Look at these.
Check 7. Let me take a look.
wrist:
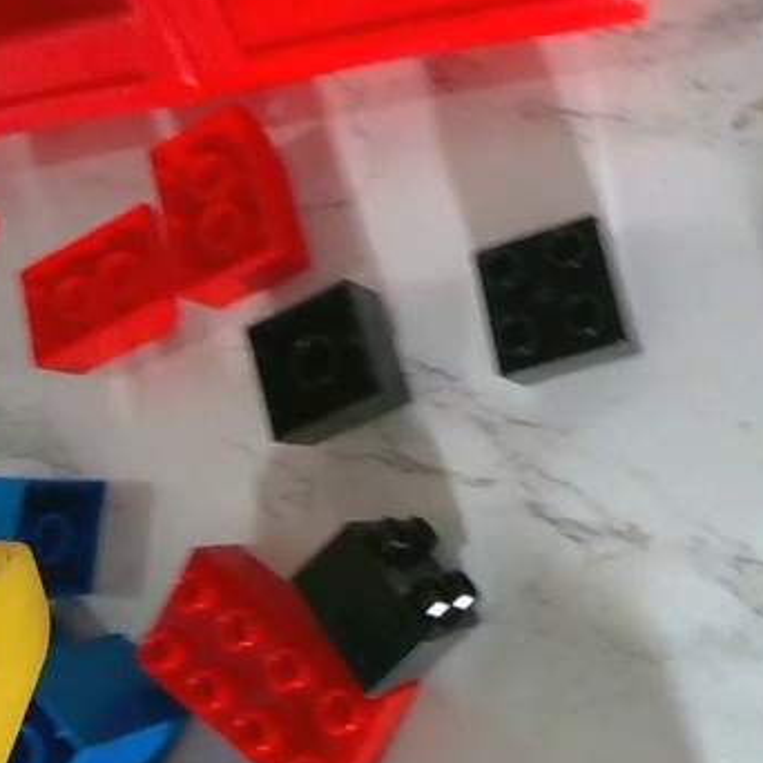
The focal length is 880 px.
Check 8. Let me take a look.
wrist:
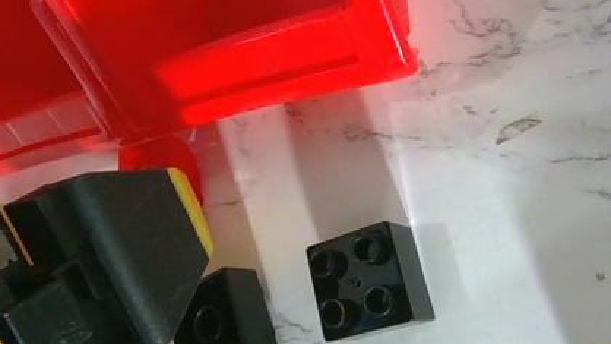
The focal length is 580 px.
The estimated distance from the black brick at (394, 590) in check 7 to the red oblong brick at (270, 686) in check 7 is 4 centimetres.
